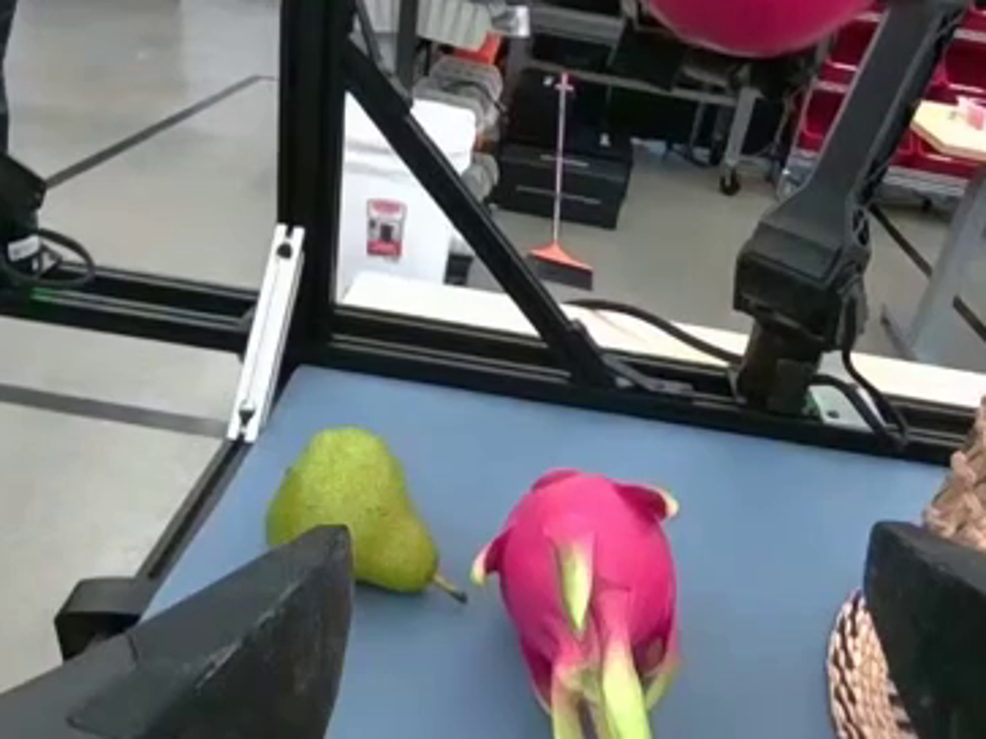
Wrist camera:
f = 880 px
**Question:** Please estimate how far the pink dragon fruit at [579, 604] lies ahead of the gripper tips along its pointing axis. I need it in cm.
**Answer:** 21.6 centimeters

